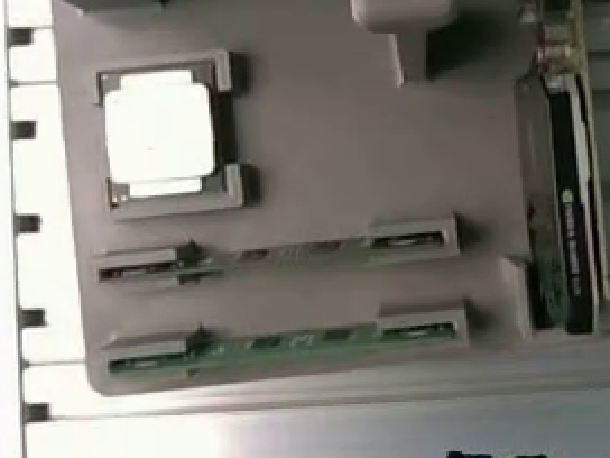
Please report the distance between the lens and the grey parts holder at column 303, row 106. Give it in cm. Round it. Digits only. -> 37
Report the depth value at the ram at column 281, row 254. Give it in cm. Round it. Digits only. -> 37
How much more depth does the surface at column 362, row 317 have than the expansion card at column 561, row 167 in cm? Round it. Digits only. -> 9
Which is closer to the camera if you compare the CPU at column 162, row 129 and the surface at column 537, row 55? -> surface at column 537, row 55
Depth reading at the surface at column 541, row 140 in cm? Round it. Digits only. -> 30
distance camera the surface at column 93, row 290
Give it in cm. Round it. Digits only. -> 39
